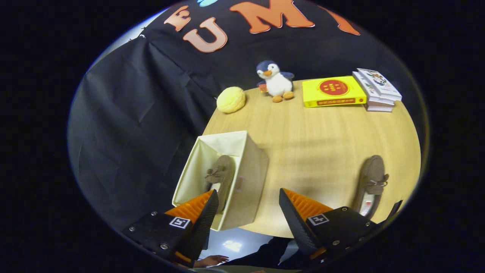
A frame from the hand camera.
in this photo, which way does the cream fabric storage box at pixel (250, 170) have to slide to end up at the yellow book: right or left?
right

Destination is the plush penguin. Moving the cream fabric storage box at pixel (250, 170) there: closer to the camera or farther from the camera?
farther

where is the cream fabric storage box at pixel (250, 170) relative to the yellow round cushion at pixel (231, 99) in camera left/right, up/down, forward/back terms?
0.084m to the right, 0.315m down and 0.302m back

Is the yellow round cushion at pixel (231, 99) farther from the camera than the yellow book? Answer farther if so, closer if not.
farther

As the frame is displayed, does the cream fabric storage box at pixel (250, 170) sit down or up from the yellow book?
down

As seen in the frame, should the cream fabric storage box at pixel (250, 170) be carried up or down to reach the plush penguin?
up

